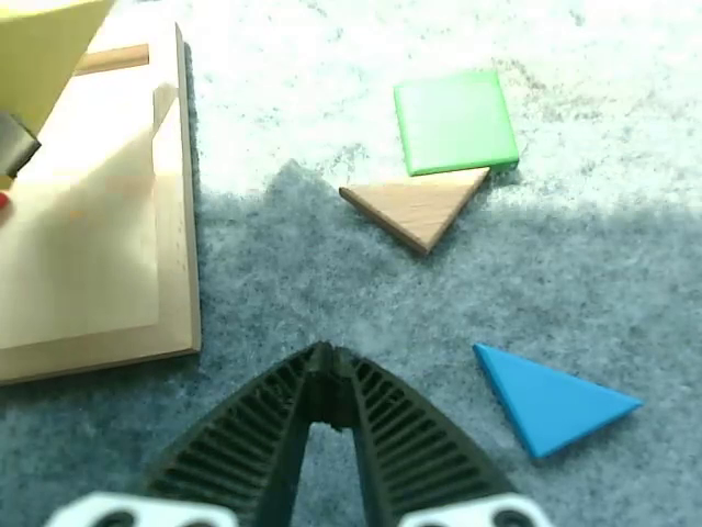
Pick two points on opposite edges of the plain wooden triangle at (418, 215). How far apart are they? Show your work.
Real span ~ 2.5 cm
Edge pixels: (414, 177), (423, 254)
Span in pixels = sqrt((423 - 414)**2 + (254 - 177)**2) = 78 px
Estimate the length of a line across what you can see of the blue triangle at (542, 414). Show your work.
Real span ~ 2.4 cm
Edge pixels: (530, 452), (558, 371)
Span in pixels = sqrt((558 - 530)**2 + (452 - 371)**2) = 86 px
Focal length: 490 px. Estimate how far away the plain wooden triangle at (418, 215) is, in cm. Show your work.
Distance from the camera = focal length * real span / span in pixels = 490 * 2.5 / 78 = 15.7 cm
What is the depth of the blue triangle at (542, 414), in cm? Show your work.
Distance from the camera = focal length * real span / span in pixels = 490 * 2.4 / 86 = 13.7 cm
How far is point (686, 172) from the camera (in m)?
0.164
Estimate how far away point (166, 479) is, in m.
0.082
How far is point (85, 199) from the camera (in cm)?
16.7
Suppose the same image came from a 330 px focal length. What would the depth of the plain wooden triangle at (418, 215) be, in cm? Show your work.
Distance from the camera = focal length * real span / span in pixels = 330 * 2.5 / 78 = 10.6 cm
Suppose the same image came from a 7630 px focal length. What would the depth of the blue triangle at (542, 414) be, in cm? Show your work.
Distance from the camera = focal length * real span / span in pixels = 7630 * 2.4 / 86 = 212.9 cm
